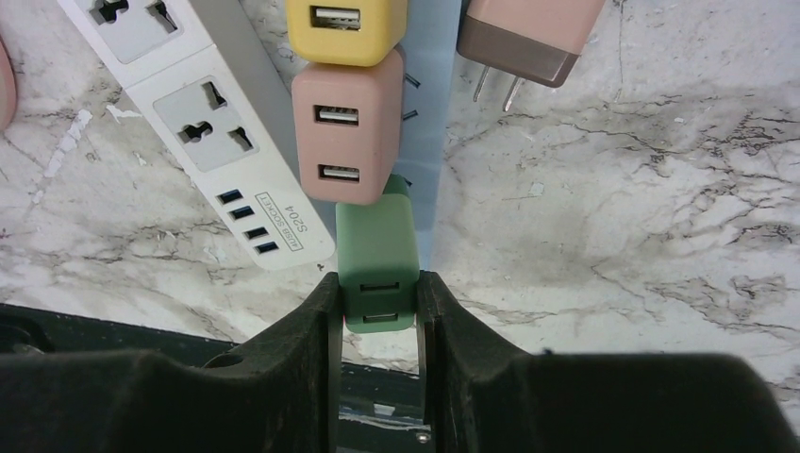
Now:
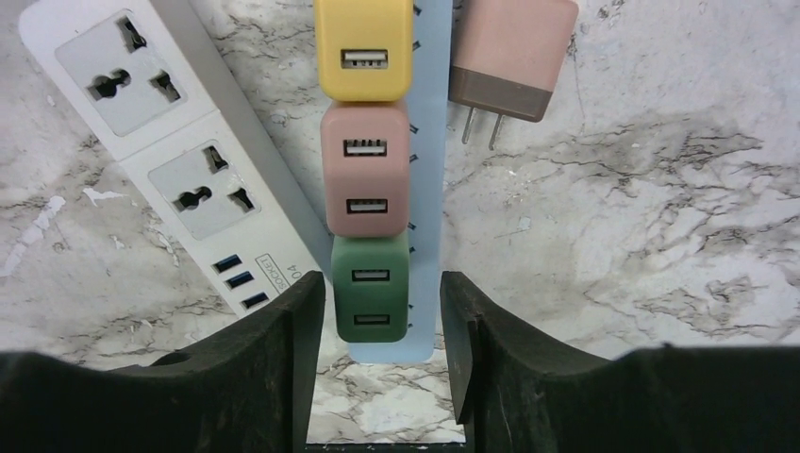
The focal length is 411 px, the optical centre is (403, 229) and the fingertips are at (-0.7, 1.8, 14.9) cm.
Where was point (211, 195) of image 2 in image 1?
[213, 131]
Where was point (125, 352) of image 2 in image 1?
[154, 256]
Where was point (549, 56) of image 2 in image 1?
[581, 11]
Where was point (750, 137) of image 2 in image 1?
out of view
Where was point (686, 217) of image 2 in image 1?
[724, 205]
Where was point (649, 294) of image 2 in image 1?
[663, 279]
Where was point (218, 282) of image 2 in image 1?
[222, 212]
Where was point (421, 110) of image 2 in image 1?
[424, 62]
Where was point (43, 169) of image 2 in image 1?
[70, 83]
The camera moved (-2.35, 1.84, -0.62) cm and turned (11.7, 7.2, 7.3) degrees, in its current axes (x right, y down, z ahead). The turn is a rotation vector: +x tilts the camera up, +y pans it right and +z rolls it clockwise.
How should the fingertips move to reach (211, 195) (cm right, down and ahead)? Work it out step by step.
In image 1: (213, 131)
Lens distortion: small
Without the rotation = (213, 131) rotated by (-11.7, -7.2, -7.3) degrees = (145, 242)
Parallax in x = 145 - 211 = -66 px
Pixels from centre = 145 - 403 = -258 px
Depth = (focal length × move right - pixels from centre × move ahead) / parallax = (411 × (-2.35) - (-258) × (-0.62)) / (-66) = (-965.85 - 159.96) / (-66) = -1125.81 / (-66) = 17.1 cm
Right of the camera = (x - centre x) × depth / focal length = (211 - 403) × 17.1 / 411 = -8.0 cm
Down from the camera = (y - centre y) × depth / focal length = (195 - 229) × 17.1 / 411 = -1.4 cm
From the fingertips = (right, down, depth) - fingertips = (-8.0, -1.4, 17.1) - (-0.7, 1.8, 14.9) = (-7.3, -3.2, 2.2) cm
Would the fingertips close on that exact spot? no
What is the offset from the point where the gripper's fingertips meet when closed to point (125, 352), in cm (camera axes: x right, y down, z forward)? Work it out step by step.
In image 1: (154, 256)
Lens distortion: small
Without the rotation = (154, 256) rotated by (-11.7, -7.2, -7.3) degrees = (75, 390)
Parallax in x = 75 - 125 = -50 px
Pixels from centre = 75 - 403 = -328 px
Depth = (focal length × move right - pixels from centre × move ahead) / parallax = (411 × (-2.35) - (-328) × (-0.62)) / (-50) = (-965.85 - 203.36) / (-50) = -1169.21 / (-50) = 23.4 cm
Right of the camera ≈ -16.1 cm
Down from the camera ≈ 7.1 cm
From the fingertips = (right, down, depth) - fingertips = (-16.1, 7.1, 23.4) - (-0.7, 1.8, 14.9) = (-15.4, 5.3, 8.5) cm
Would the fingertips close on that exact spot? no
